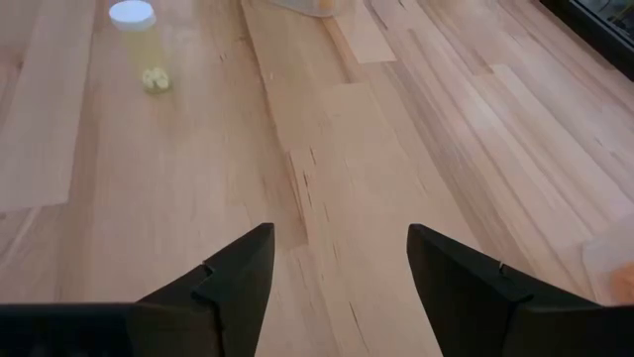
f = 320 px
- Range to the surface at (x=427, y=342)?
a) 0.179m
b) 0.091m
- a)
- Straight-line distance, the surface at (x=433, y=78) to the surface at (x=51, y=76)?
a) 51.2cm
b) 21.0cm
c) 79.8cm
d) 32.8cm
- d)
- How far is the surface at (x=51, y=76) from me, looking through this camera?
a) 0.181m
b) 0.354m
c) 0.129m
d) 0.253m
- d)
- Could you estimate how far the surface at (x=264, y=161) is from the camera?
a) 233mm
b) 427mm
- a)
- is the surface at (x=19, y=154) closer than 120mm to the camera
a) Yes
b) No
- b)
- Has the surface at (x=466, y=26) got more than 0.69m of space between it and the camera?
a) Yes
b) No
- b)
